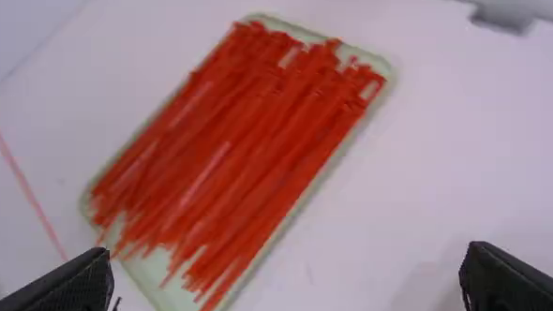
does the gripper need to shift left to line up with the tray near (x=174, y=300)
yes
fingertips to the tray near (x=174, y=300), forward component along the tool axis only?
194 mm
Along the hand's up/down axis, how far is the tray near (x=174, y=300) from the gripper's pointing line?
down by 251 mm
